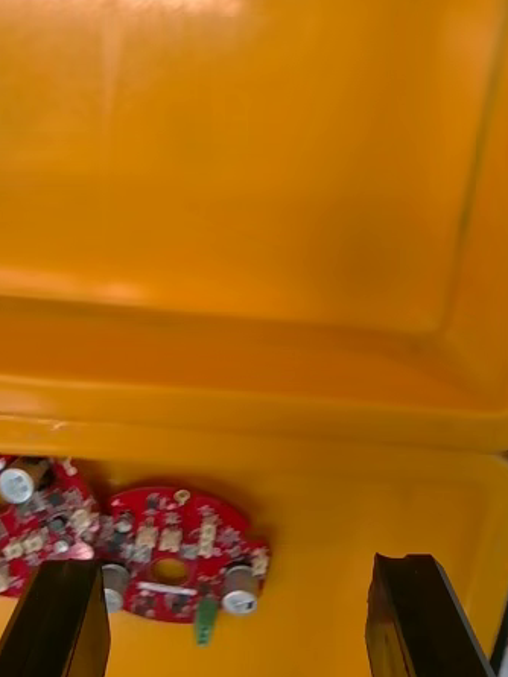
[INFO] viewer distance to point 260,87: 22.8 centimeters
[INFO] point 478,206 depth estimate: 24.6 centimeters
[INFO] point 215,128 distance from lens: 23.3 centimeters
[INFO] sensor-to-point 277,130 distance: 23.4 centimeters
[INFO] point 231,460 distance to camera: 21.2 centimeters
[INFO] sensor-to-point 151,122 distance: 23.1 centimeters
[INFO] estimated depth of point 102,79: 22.4 centimeters
